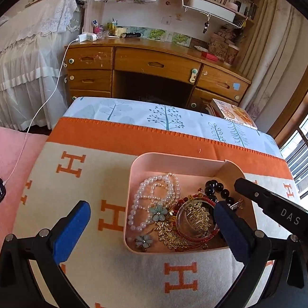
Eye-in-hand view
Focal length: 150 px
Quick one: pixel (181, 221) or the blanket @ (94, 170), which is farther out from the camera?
blanket @ (94, 170)
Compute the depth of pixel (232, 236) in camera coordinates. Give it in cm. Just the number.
7.1
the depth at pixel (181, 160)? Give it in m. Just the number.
0.208
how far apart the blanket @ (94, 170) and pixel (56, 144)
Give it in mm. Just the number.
101
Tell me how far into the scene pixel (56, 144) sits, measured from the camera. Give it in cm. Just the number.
22.9
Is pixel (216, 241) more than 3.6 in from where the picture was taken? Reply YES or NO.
YES
